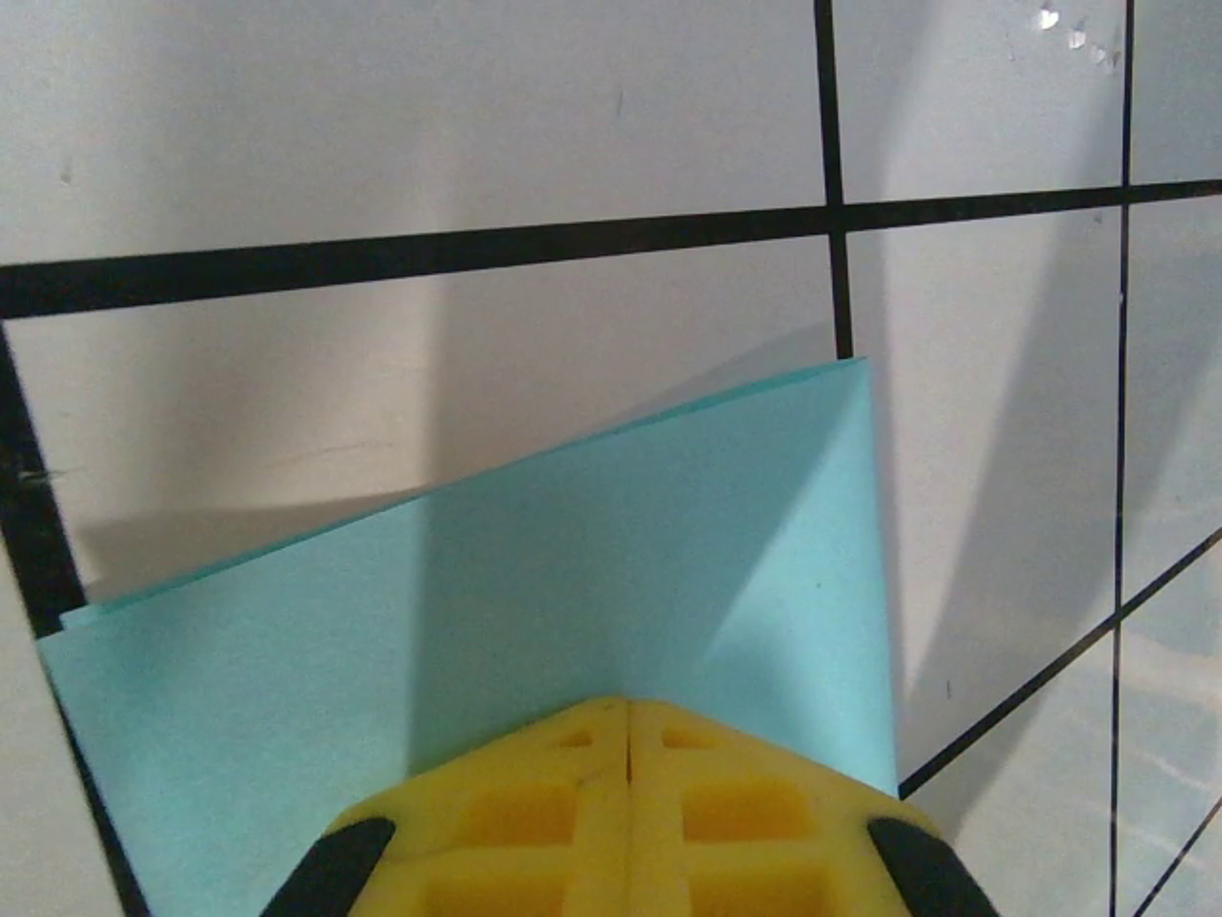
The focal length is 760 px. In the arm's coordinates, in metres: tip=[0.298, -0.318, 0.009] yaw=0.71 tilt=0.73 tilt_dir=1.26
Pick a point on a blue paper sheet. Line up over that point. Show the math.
Blue paper sheet: at (684, 554)
Where the gripper would land: (613, 734)
Error right in the picture ~ 0.010 m
Error up in the picture ~ 0.022 m
Picture right, in the arm's axes = (cos(yaw), sin(yaw)) = (cos(0.71), sin(0.71)) = (0.758, 0.652)
Picture up, in the arm's axes = (-sin(yaw), cos(yaw)) = (-0.652, 0.758)
Move = error right * picture right + error up * picture up = 0.010 * (0.758, 0.652) + 0.022 * (-0.652, 0.758) = (-0.007, 0.023) m
Target = tip + move = (0.298, -0.318) + (-0.007, 0.023) = (0.291, -0.295) m
Distance to move = sqrt((-0.007)**2 + 0.023**2) = 0.024 m
Already lined up (within 0.02 m)? 0.024 >= 0.02, so no
